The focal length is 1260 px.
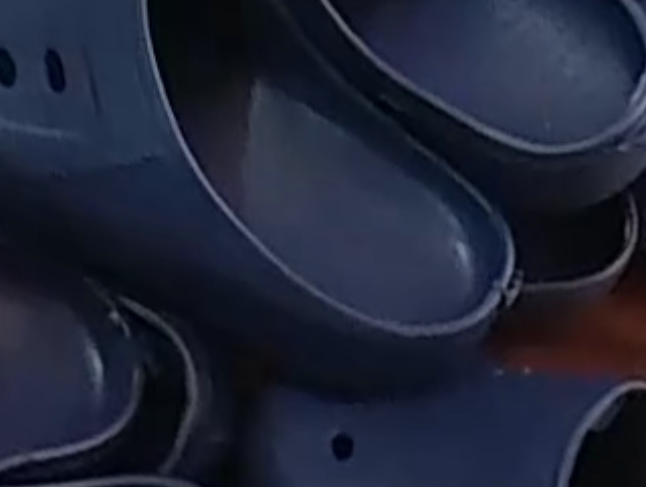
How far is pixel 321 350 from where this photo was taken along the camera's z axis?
1.489ft

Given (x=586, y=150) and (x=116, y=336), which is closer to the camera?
(x=586, y=150)

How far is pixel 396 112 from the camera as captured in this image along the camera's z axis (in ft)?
1.523

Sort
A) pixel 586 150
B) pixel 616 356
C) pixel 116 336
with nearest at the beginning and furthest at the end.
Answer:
pixel 586 150 → pixel 116 336 → pixel 616 356

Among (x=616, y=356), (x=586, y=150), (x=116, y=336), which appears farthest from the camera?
(x=616, y=356)

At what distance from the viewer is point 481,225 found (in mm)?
465

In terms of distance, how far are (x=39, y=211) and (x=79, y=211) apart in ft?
0.055

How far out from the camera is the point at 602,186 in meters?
0.454

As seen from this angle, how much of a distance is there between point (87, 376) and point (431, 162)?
0.498 feet

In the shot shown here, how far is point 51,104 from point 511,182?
16.4 cm

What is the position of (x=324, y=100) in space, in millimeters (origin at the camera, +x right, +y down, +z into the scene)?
(0, -54, 479)

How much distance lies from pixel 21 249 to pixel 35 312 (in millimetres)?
26

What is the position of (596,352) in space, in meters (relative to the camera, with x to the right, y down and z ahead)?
(0.131, 0.052, 0.599)

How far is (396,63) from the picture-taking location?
451 mm

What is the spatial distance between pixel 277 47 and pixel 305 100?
0.91 inches

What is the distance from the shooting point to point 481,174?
0.459m

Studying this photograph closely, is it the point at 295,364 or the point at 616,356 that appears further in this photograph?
the point at 616,356

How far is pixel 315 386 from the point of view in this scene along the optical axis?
478 mm

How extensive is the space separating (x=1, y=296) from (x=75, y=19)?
0.356ft

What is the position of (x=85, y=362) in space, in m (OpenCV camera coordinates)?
(-0.089, 0.045, 0.478)

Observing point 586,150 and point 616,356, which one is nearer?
point 586,150

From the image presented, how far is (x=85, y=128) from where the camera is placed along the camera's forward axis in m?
0.434

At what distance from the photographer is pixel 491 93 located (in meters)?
0.457
